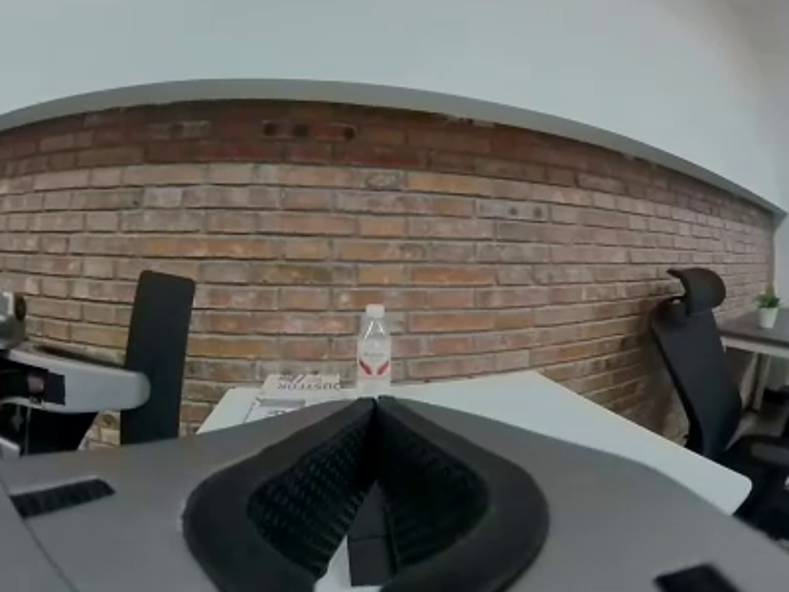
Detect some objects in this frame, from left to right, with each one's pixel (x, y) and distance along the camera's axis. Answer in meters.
black office chair: [162, 304], 0.207 m
white book: [281, 393], 0.568 m
clear plastic bottle: [373, 340], 0.522 m

